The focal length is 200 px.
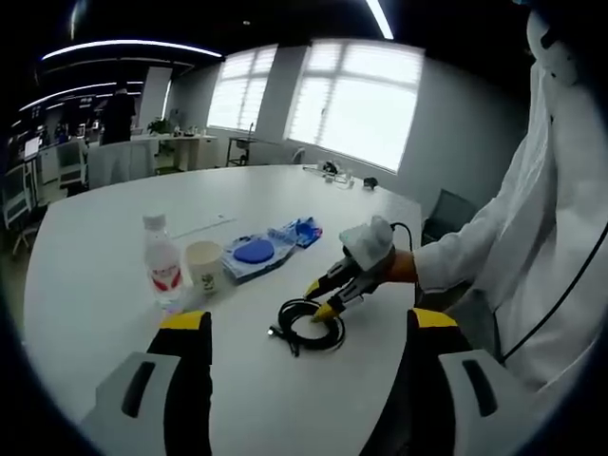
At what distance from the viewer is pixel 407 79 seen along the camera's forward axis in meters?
1.749

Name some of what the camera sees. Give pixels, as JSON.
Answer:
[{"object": "cable", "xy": [309, 328]}]

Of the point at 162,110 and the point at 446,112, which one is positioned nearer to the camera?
the point at 446,112

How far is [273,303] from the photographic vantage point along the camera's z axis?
0.352 metres

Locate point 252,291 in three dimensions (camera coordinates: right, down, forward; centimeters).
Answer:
(-11.1, 12.7, 36.6)

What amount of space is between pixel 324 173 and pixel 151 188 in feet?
4.534

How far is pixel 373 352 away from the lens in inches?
11.39

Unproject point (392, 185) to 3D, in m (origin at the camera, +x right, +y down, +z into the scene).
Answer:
(1.004, -0.487, 2.232)

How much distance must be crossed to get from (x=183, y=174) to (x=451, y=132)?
253.5cm

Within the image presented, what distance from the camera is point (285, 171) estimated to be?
1.439m

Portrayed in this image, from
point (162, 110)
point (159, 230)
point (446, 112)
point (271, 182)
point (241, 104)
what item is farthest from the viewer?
point (162, 110)

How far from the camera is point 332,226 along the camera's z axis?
2.402 ft

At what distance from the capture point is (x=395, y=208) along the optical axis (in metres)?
1.260

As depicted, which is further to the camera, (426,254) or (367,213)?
(367,213)

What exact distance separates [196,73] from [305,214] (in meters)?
5.801

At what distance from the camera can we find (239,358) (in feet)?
0.765

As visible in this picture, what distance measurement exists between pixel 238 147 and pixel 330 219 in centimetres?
270.3

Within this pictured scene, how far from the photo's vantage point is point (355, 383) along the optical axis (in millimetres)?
231
